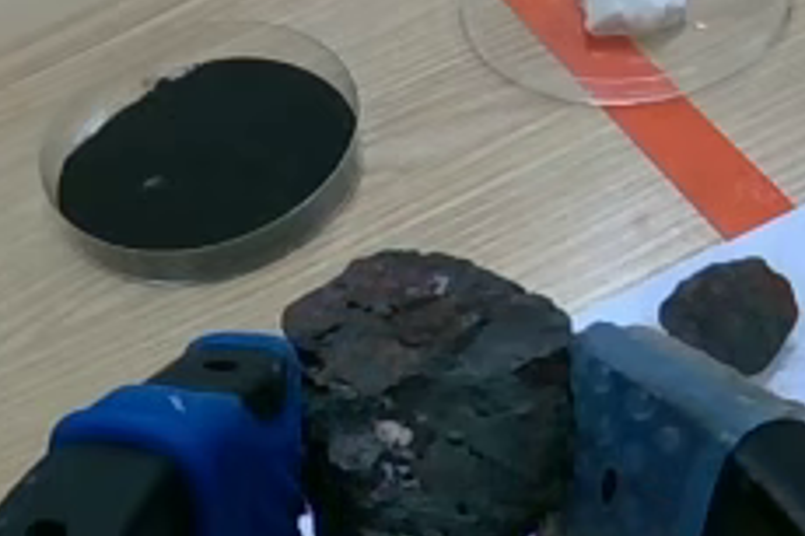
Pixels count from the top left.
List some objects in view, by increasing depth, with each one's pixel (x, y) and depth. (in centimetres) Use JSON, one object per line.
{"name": "black powder", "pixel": [215, 152], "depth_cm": 38.0}
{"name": "petri dish", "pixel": [201, 152], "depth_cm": 38.1}

